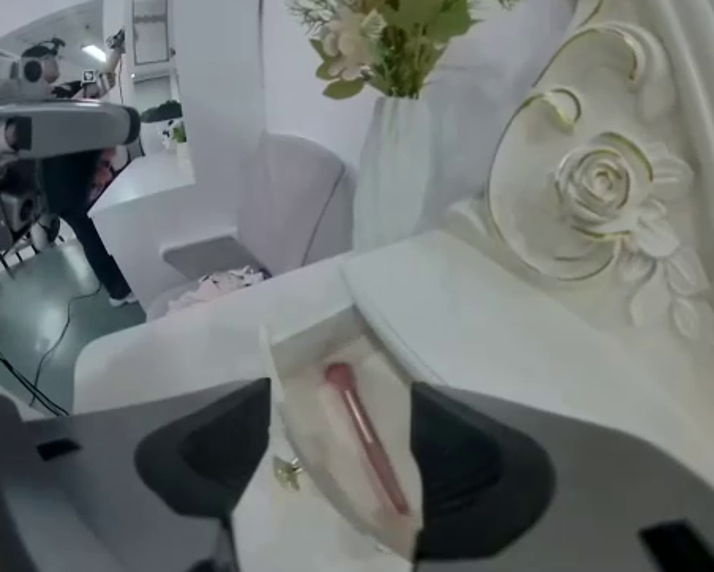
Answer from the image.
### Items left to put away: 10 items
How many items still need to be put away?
10 items

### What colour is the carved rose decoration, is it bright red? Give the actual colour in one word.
White

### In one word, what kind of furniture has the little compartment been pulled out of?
Dresser

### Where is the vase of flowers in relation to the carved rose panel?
To the left of it

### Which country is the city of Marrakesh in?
Morocco

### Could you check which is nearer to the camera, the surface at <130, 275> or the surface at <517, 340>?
the surface at <517, 340>

